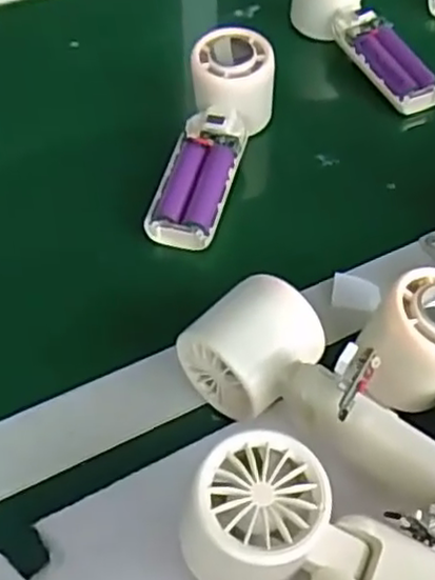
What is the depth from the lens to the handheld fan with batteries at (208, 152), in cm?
48.4
